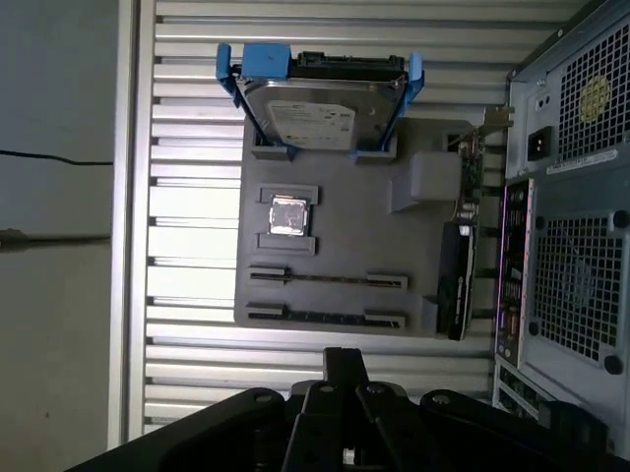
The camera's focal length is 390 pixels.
The processor chip seen at (287, 211) lies at roughly 36 centimetres from the camera.
Width-wise, the processor chip seen at (287, 211) comes in at 3 centimetres.
From where the picture was taken, the blue-framed hard drive seen at (318, 102) is about 25 centimetres away.
A string stretched from the processor chip seen at (287, 211) to the blue-framed hard drive seen at (318, 102) would measure 13 centimetres.
